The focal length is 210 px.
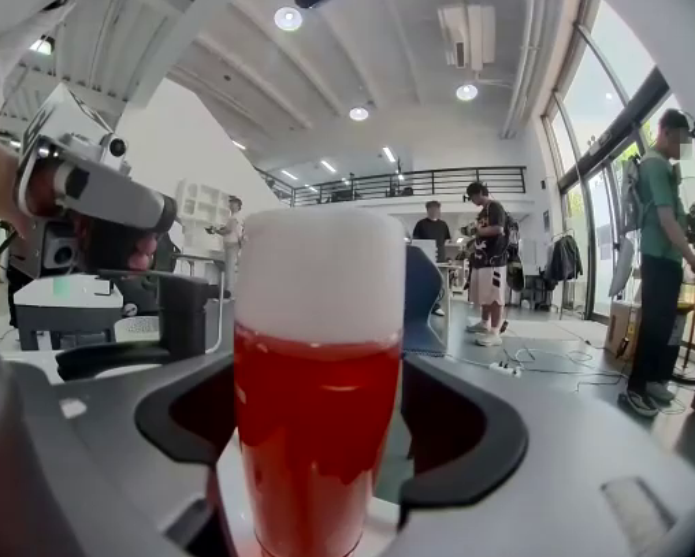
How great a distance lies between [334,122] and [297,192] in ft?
10.711

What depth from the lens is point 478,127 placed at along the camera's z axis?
4.658m

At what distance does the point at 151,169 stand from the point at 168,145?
530 mm

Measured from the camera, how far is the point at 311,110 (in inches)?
228.39

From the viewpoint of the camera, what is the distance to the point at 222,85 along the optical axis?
13.492ft

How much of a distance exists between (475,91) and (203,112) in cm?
591.7

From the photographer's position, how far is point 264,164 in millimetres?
8180

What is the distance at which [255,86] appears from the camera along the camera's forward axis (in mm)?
4454

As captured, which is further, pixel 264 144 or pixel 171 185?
pixel 264 144

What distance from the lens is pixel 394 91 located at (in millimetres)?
4781

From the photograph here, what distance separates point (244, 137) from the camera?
6.955 metres

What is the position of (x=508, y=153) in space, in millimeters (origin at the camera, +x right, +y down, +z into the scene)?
(4592, -3286, 4444)

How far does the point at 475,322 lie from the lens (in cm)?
282.7

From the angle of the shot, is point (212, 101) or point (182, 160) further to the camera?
point (212, 101)

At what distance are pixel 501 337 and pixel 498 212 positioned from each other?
4.482 ft

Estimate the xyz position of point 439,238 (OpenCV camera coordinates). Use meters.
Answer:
(1.431, -0.586, 3.053)

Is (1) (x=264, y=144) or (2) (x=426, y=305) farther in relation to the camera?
(1) (x=264, y=144)

